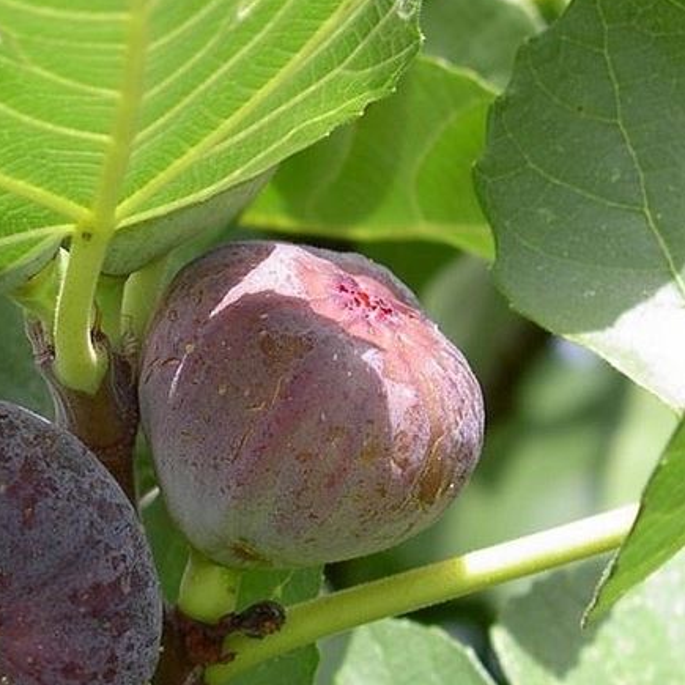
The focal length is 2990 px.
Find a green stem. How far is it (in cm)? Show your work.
Location: (429, 586)
Endpoints: (208, 671), (633, 517)
Apparent size = √((633 - 208)² + (671 - 517)²) = 452 px
Actual size ≈ 6.6 cm
Distance = focal length × actual size / apparent size = 2990 × 6.6 / 452 = 43.7 cm
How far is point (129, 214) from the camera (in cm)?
40.7
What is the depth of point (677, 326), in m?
0.453
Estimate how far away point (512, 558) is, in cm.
43.5
